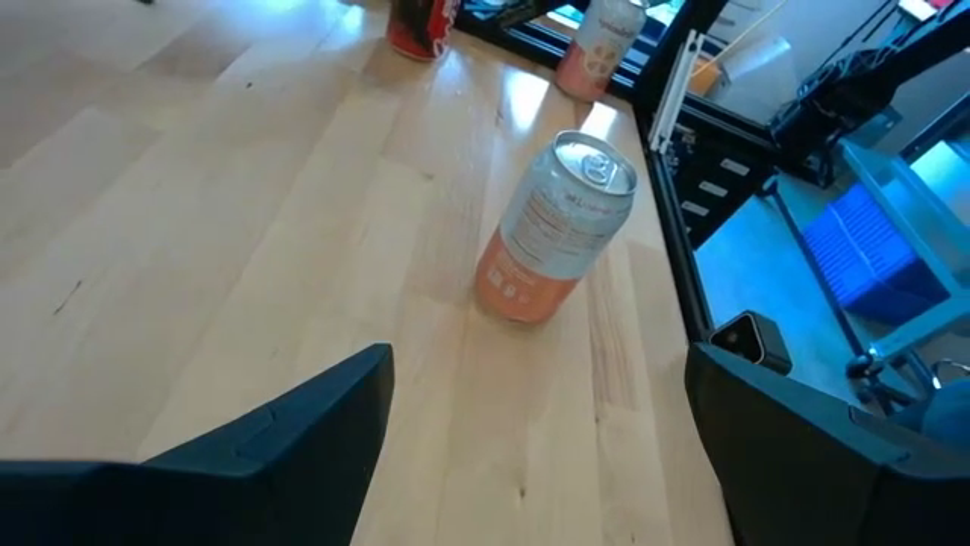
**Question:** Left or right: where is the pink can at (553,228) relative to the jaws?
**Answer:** Right.

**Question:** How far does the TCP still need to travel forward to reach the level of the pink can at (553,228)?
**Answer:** 0.170m.

